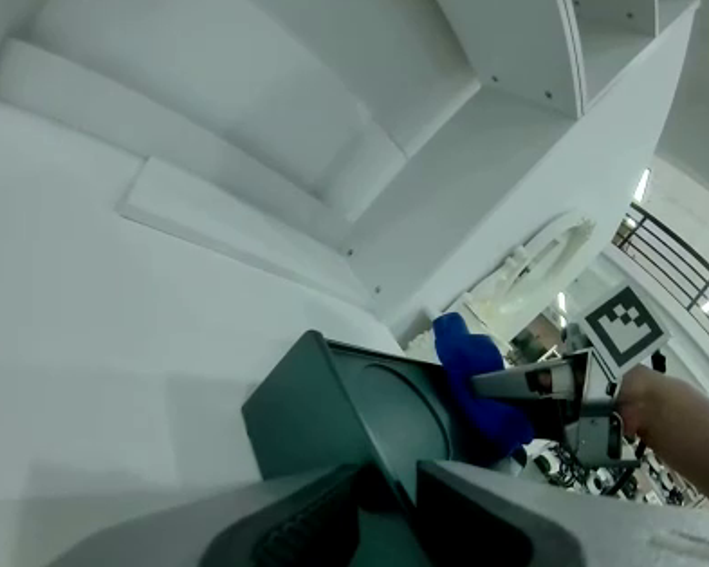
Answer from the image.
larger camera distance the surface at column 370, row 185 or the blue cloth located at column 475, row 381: surface at column 370, row 185
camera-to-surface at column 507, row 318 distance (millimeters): 1317
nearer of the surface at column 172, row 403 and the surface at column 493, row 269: surface at column 172, row 403
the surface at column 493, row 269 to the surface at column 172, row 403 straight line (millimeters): 1154
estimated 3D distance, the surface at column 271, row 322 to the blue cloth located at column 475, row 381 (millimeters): 215
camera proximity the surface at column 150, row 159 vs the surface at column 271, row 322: surface at column 271, row 322
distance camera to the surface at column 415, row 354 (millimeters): 982
